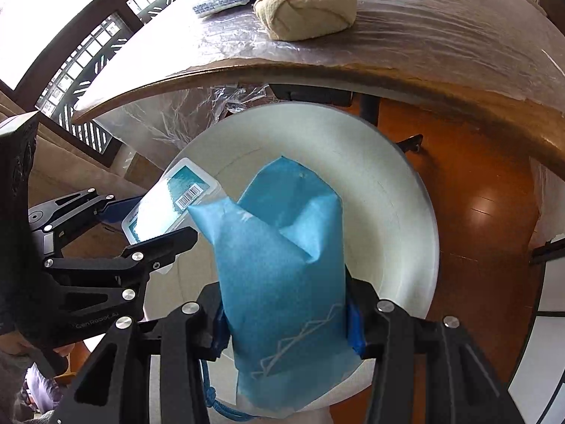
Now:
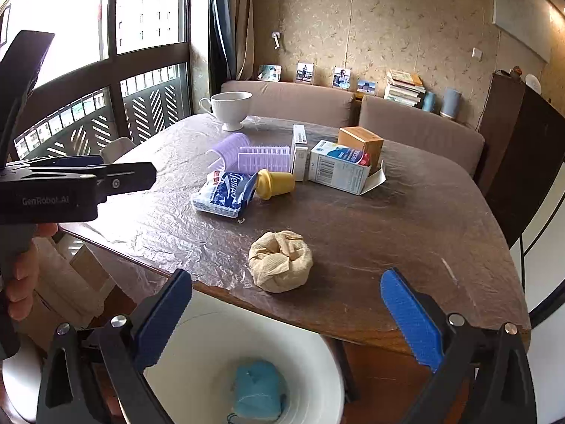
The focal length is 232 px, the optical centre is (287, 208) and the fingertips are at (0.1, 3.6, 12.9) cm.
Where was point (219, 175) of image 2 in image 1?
out of view
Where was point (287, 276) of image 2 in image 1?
out of view
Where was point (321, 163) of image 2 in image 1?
out of view
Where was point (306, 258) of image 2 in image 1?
out of view
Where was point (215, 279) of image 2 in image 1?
[214, 55]
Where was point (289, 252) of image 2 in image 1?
out of view
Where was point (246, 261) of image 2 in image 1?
[260, 26]
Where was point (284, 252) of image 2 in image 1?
out of view
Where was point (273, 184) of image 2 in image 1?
out of view
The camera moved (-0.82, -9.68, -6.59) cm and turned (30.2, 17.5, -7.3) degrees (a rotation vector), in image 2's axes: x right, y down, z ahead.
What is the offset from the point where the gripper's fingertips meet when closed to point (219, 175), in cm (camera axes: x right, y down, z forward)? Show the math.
Same point in image 1: out of view, so can't triangulate
Depth by eye ≈ 26.0 cm
Right of the camera ≈ -7.9 cm
Down from the camera ≈ -3.8 cm
From the fingertips = (right, down, depth) − fingertips = (-7.9, -3.8, 26.0) − (0.1, 3.6, 12.9) = (-8.0, -7.4, 13.1) cm
Between the fingers? no
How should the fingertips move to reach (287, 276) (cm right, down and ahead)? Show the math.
Same point in image 1: out of view, so can't triangulate
Depth by eye ≈ 17.3 cm
Right of the camera = (x − centre x) × depth / focal length = (287 − 287) × 17.3 / 232 = 0.0 cm
Down from the camera = (y − centre y) × depth / focal length = (276 − 208) × 17.3 / 232 = 5.1 cm
From the fingertips = (right, down, depth) − fingertips = (0.0, 5.1, 17.3) − (0.1, 3.6, 12.9) = (-0.1, 1.5, 4.4) cm
Between the fingers? no
